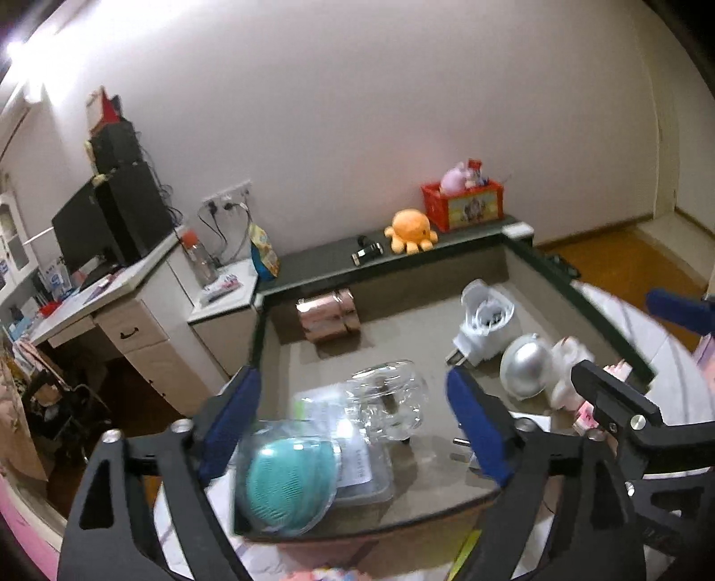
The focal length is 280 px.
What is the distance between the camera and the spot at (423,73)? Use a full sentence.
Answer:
The distance from the camera to the spot at (423,73) is 87.1 centimeters.
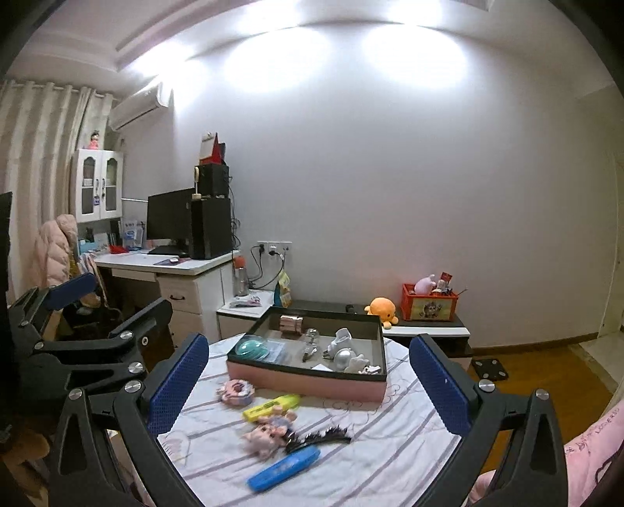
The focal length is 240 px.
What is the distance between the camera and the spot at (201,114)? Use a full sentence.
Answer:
The distance from the camera to the spot at (201,114) is 147.1 centimeters.
